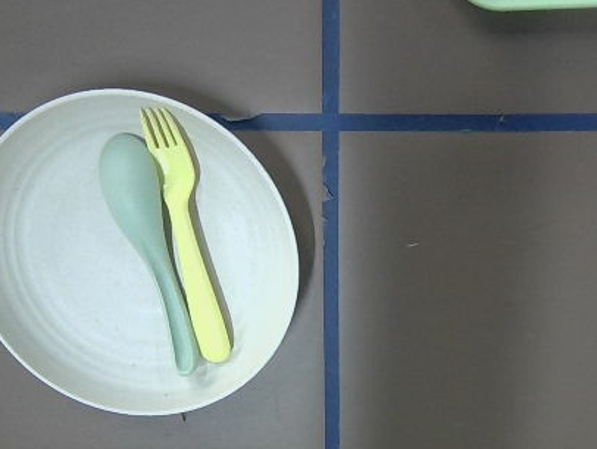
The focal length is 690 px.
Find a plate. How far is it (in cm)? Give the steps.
Location: (49, 277)
Edges: (8, 130), (253, 375)
Apparent span = √((253 - 8)² + (375 - 130)²) = 346 px
Actual span ≈ 19.8 cm
Depth = focal length × actual span / apparent span = 690 × 19.8 / 346 = 39.5 cm
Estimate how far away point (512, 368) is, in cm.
45.8
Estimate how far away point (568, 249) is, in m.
0.43
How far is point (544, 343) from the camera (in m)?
0.45
